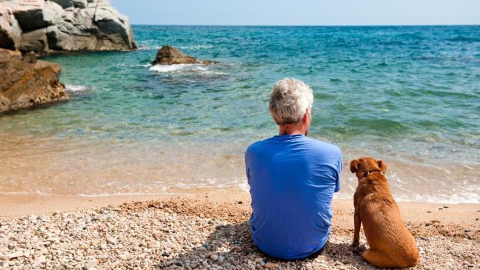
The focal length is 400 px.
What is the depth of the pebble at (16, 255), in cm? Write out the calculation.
Edge pixels: (7, 257), (23, 252)
True span ≈ 15.7 cm
Apparent span = sqrt((23 - 7)^2 + (257 - 252)^2) = 17 px
Distance = focal length * true span / apparent span = 400 * 15.7 / 17 = 369.4 cm
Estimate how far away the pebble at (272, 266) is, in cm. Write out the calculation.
Edge pixels: (264, 265), (279, 267)
True span ≈ 13.1 cm
Apparent span = sqrt((279 - 264)^2 + (267 - 265)^2) = 15 px
Distance = focal length * true span / apparent span = 400 * 13.1 / 15 = 349.3 cm
